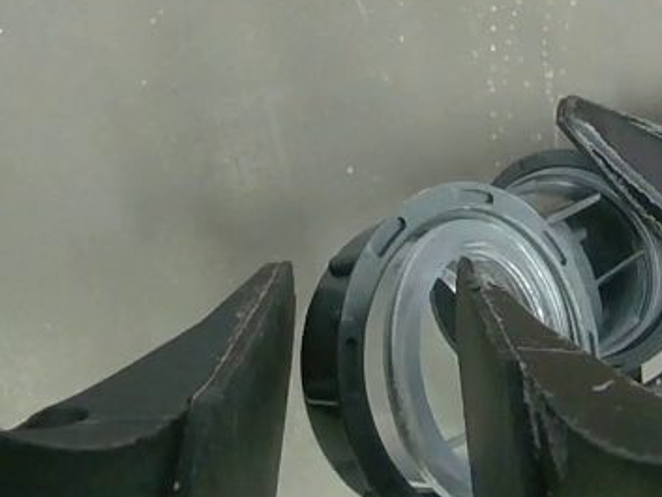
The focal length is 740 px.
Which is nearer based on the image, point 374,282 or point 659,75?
point 374,282

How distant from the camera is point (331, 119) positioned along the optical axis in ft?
1.197

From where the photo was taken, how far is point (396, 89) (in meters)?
0.384

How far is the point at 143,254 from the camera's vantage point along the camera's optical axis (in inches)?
12.68

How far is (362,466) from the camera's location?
5.64 inches

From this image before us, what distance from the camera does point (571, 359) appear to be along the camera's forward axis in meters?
0.095

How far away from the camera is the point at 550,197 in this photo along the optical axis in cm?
21.5

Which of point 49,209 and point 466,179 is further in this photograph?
point 466,179

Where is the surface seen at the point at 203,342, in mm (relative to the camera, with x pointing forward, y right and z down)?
(104, -18, 13)

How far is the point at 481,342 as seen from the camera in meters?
0.109

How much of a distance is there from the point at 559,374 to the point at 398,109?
307mm

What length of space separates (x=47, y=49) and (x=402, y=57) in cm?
17.7

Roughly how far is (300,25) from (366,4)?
42 millimetres

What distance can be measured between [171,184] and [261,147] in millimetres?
47

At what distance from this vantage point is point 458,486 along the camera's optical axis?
14.8 cm

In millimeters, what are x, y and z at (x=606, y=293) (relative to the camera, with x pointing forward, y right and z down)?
(205, 78, 13)

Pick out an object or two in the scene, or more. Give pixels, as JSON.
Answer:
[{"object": "ring nut", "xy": [355, 355]}]

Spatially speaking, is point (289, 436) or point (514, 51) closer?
point (289, 436)
